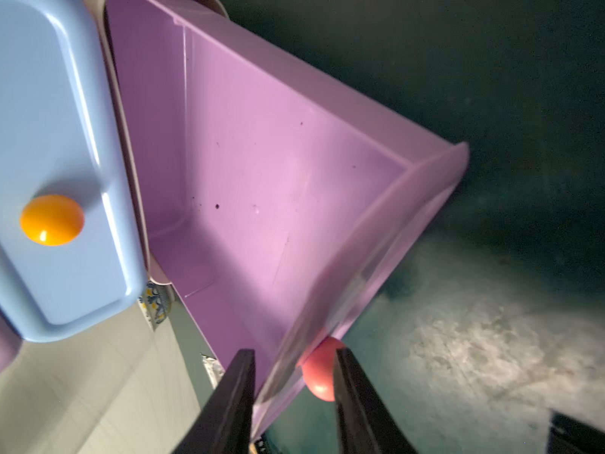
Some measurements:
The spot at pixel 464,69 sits 8.8 cm from the camera.
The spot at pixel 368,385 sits 7.6 cm from the camera.
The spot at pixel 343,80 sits 11.7 cm from the camera.
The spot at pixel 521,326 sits 9.6 cm from the camera.
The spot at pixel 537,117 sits 7.9 cm from the camera.
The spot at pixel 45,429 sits 50.3 cm from the camera.
